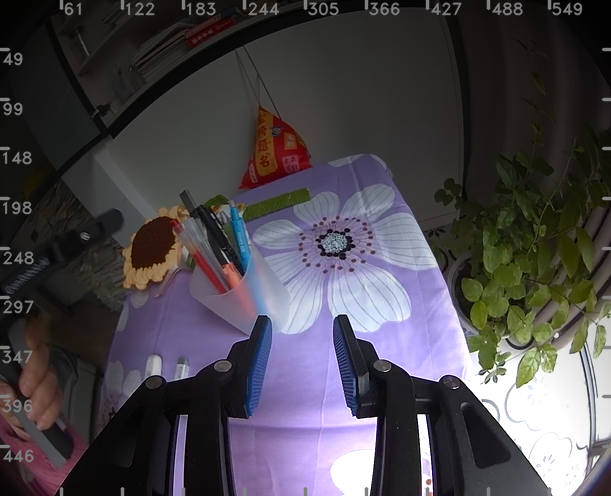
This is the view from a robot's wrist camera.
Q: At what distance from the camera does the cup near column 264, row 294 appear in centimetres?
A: approximately 21.5 centimeters
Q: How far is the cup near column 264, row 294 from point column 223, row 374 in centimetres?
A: approximately 14.4 centimeters
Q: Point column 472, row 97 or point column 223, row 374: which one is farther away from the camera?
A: point column 472, row 97
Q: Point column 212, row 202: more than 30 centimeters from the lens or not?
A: yes
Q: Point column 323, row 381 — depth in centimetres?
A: approximately 20.0 centimeters
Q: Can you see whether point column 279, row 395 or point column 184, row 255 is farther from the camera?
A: point column 184, row 255
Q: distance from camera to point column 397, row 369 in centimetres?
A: approximately 7.5 centimeters
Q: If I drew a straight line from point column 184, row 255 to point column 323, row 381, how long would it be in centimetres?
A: approximately 28.5 centimeters
